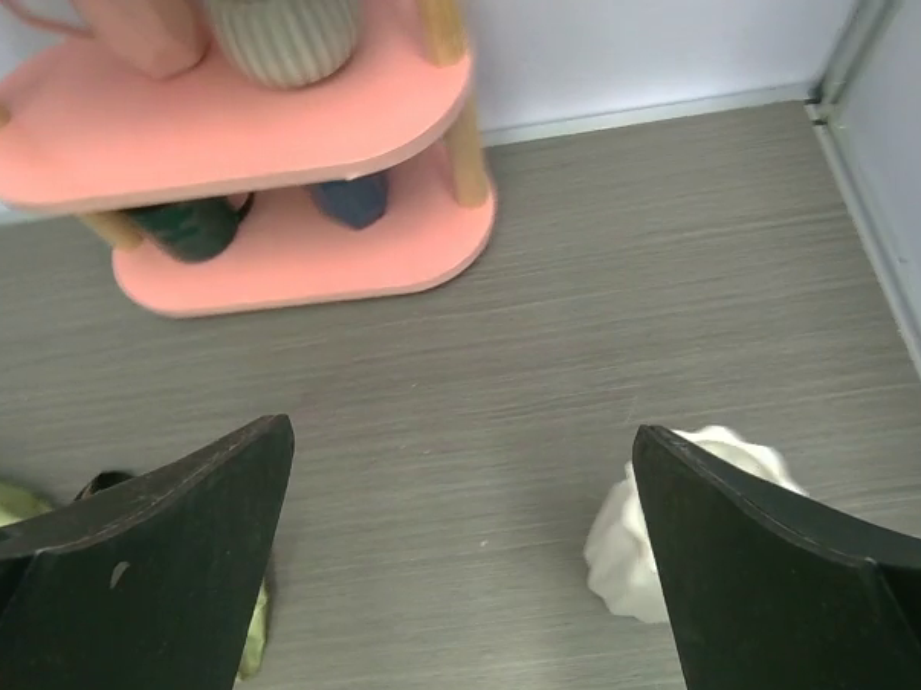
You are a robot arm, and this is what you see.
Prompt: how much left or right till im lined up with the vase seen at (x=286, y=45)
Response: Left by 12.0 cm.

Prompt: Along the tool's pointing axis, how far past the tip is the vase seen at (x=286, y=45)?
Response: 33.1 cm.

